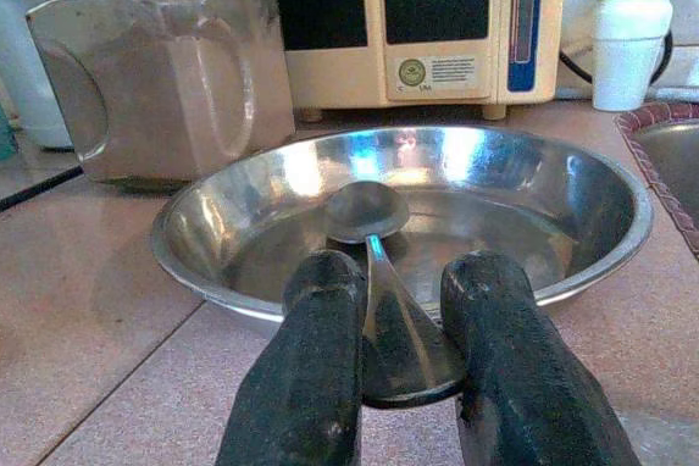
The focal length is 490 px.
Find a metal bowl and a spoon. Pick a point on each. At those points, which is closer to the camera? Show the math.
Metal bowl: at (550, 203), depth: about 21.9 cm
Spoon: at (411, 364), depth: about 8.3 cm
Compare the depths: 8.3 < 21.9
Closer: spoon
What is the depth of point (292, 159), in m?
0.251
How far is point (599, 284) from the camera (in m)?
0.184
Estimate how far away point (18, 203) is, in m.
0.313
